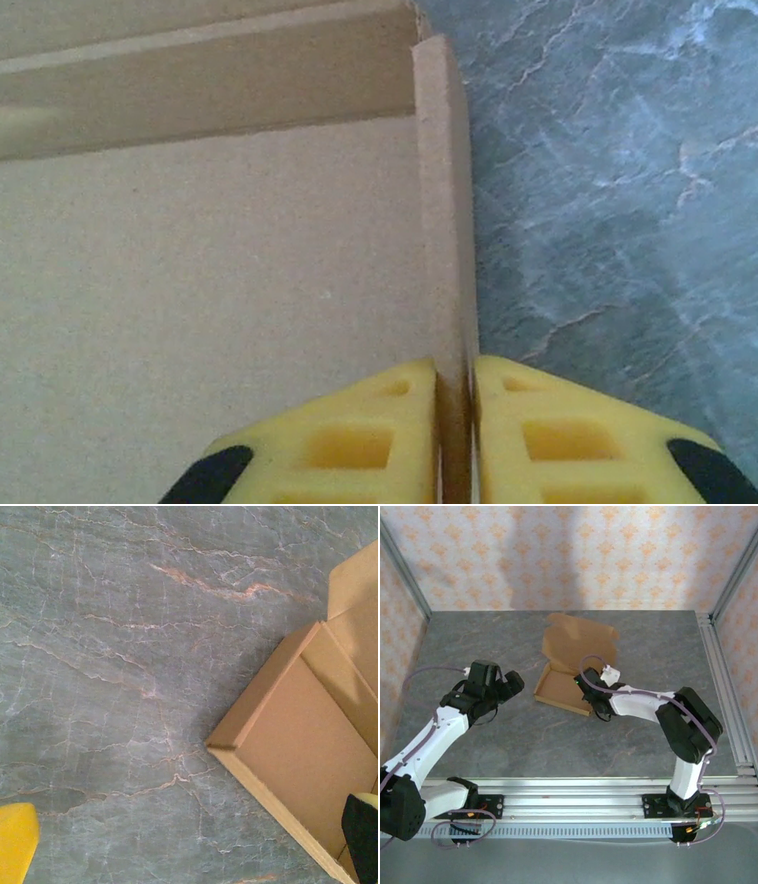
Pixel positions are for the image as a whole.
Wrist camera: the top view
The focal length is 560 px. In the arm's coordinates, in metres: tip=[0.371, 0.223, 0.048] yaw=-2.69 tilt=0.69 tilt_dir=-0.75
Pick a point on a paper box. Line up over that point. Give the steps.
Paper box: pixel (203, 261)
Spot straight below the gripper: (453, 381)
Error right in the picture ≈ -0.071 m
Error up in the picture ≈ 0.021 m
Picture right, in the arm's axes = (cos(yaw), sin(yaw)) = (cos(-2.69), sin(-2.69)) = (-0.900, -0.436)
Picture up, in the arm's axes = (-sin(yaw), cos(yaw)) = (0.436, -0.900)
Move = error right × picture right + error up × picture up = -0.071 × (-0.900, -0.436) + 0.021 × (0.436, -0.900) = (0.073, 0.012) m
Goal = tip + move = (0.371, 0.223) + (0.073, 0.012) = (0.444, 0.235) m
Distance to move = √(0.073² + 0.012²) = 0.074 m
Lined up already (within 0.02 m)? 0.074 ≥ 0.02, so no
